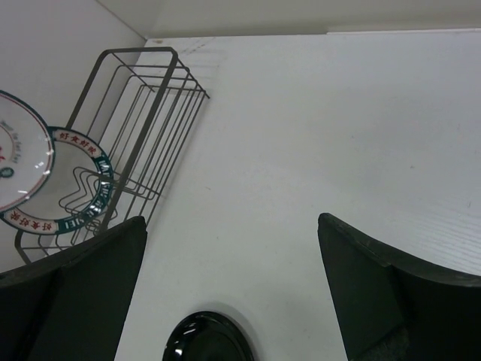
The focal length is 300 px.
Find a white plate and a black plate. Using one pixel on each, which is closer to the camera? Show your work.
White plate: pixel (64, 204), depth: about 53.3 cm
Black plate: pixel (206, 336), depth: about 37.6 cm
Comparison: 37.6 < 53.3
Closer to the camera: black plate
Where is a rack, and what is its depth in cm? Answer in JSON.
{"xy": [134, 99], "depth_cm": 65.8}
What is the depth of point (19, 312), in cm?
6.5
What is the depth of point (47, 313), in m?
0.07
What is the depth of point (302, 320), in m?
0.33
